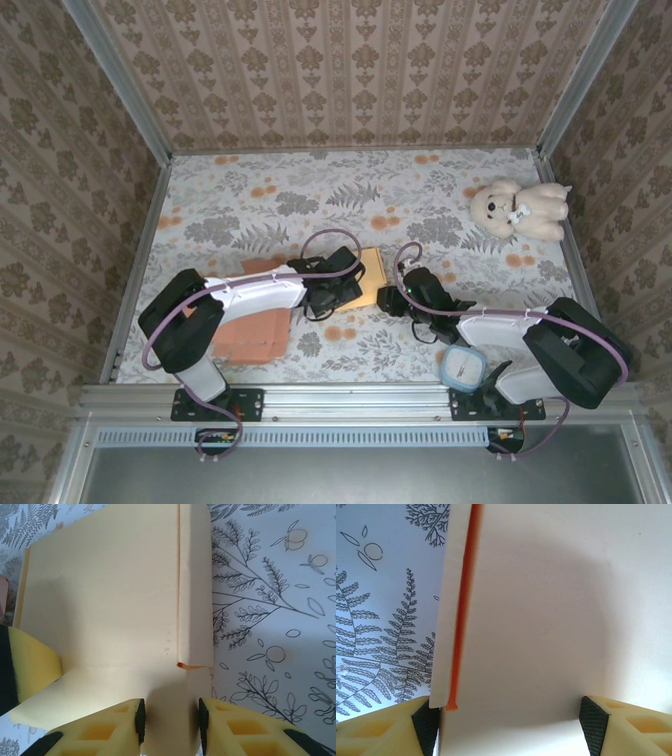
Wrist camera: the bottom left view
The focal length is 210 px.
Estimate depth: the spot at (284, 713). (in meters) 0.10 m.
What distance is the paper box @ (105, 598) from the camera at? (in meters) 0.12 m.
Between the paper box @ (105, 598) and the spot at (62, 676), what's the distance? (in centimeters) 6 cm.
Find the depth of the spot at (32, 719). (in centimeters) 14 cm.
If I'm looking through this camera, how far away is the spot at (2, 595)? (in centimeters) 24 cm.
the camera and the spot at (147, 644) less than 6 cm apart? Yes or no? No.
